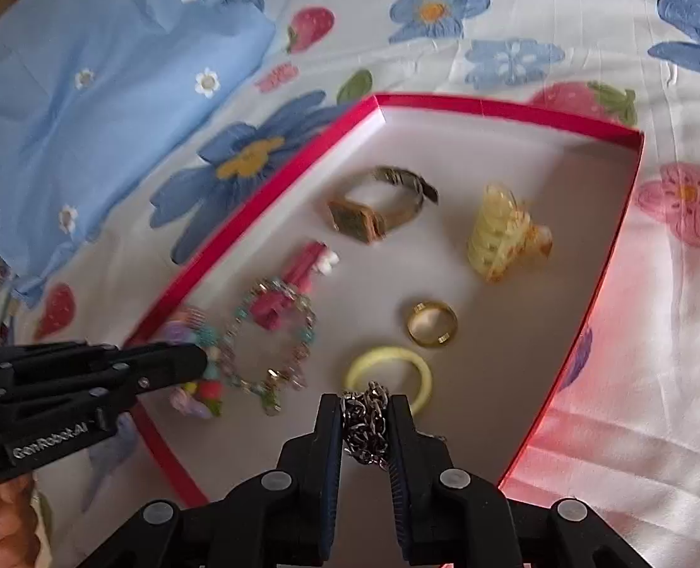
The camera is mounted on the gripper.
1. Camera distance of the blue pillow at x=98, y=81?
56.5 cm
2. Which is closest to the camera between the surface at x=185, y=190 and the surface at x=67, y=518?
the surface at x=67, y=518
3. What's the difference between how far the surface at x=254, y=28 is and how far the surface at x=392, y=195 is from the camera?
34.8 cm
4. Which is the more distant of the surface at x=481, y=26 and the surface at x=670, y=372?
the surface at x=481, y=26
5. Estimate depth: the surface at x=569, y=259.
16.7 cm
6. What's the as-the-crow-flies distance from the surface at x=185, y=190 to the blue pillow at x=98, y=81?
43.1 cm
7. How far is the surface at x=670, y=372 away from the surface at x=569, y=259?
7.4 cm
